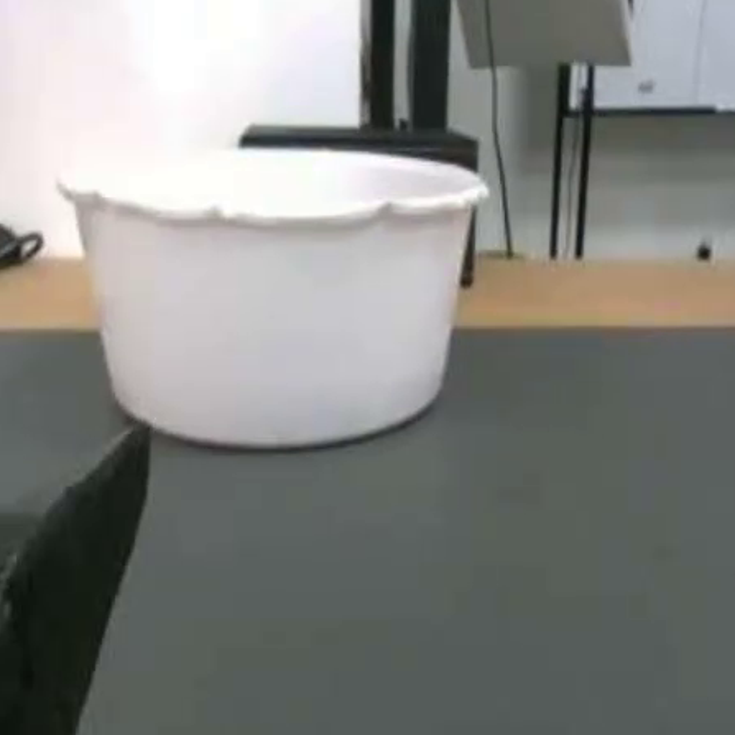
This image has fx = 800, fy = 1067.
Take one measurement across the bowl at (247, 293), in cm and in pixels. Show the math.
True size ≈ 18.5 cm
Edge pixels: (94, 293), (457, 293)
Size in pixels = 457 - 94 = 363 px
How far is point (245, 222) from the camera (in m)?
0.344
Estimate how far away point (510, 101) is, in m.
2.943
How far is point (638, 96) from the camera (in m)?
2.819
